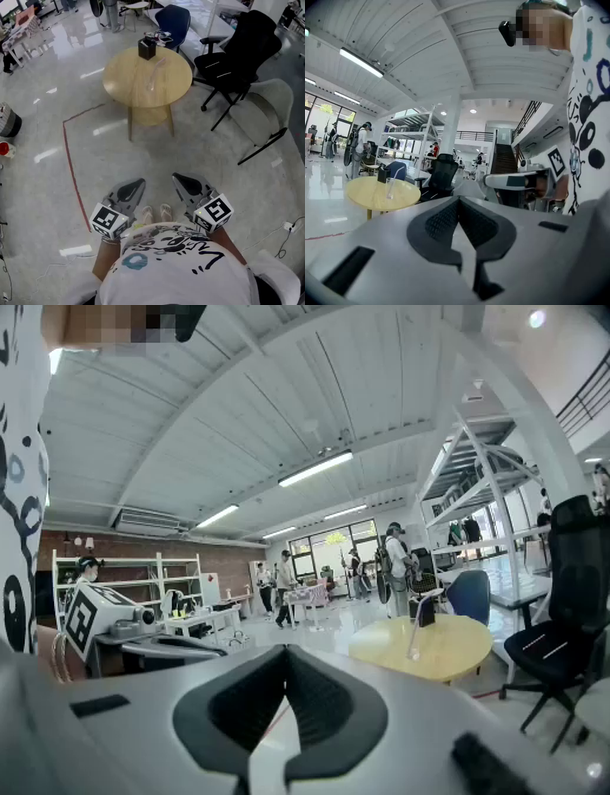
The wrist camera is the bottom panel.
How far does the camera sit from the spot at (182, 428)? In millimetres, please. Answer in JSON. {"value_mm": 1542}
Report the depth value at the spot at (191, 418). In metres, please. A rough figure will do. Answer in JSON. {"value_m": 1.35}
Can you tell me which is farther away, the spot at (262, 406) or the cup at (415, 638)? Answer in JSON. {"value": "spot at (262, 406)"}
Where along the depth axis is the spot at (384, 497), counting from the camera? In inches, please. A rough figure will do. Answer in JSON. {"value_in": 195}
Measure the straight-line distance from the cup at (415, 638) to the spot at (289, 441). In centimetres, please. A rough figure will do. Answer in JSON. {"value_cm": 265}
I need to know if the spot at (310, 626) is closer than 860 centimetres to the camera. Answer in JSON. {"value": true}
